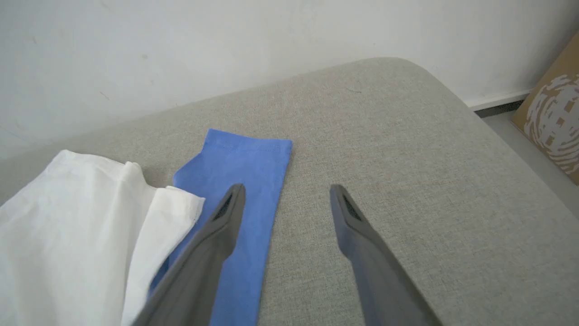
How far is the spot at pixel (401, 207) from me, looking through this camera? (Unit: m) 0.189m
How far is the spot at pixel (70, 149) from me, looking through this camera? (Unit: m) 0.345m
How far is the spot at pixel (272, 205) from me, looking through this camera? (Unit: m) 0.202m
